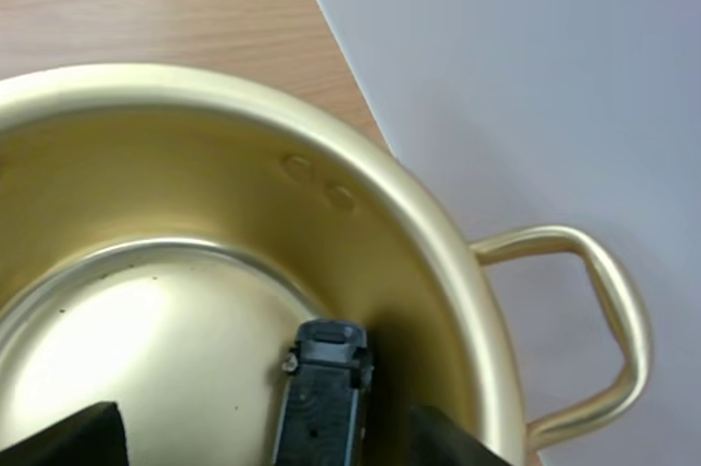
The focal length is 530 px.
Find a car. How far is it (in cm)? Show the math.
Location: (323, 426)
Edges: (280, 425), (363, 437)
Apparent size = sqrt((363 - 280)^2 + (437 - 425)^2) = 84 px
Real size: about 2.6 cm
Distance = focal length * real size / apparent size = 530 * 2.6 / 84 = 16.4 cm
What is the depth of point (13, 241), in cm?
15.4
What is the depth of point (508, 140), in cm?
17.2
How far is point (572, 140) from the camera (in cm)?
15.0
